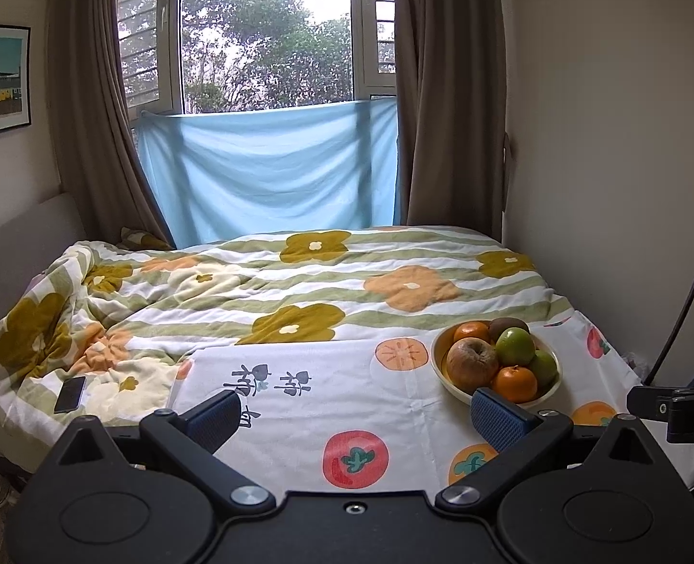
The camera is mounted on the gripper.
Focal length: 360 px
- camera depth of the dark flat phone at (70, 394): 0.70 metres
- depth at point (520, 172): 1.44 metres
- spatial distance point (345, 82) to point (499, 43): 0.77 metres
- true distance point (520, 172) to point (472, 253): 0.50 metres
